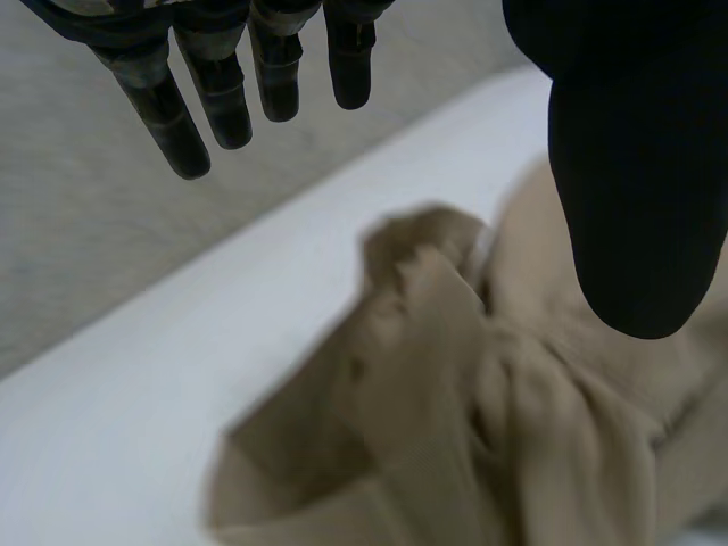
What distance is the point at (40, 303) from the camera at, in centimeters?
Depth: 54.5 cm.
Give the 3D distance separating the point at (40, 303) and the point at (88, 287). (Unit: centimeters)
5.4 cm or so.
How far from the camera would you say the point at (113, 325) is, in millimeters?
557 mm.
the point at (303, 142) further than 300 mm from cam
Yep
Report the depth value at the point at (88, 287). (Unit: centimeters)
56.9 cm.
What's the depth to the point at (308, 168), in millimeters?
The point at (308, 168) sits about 707 mm away.
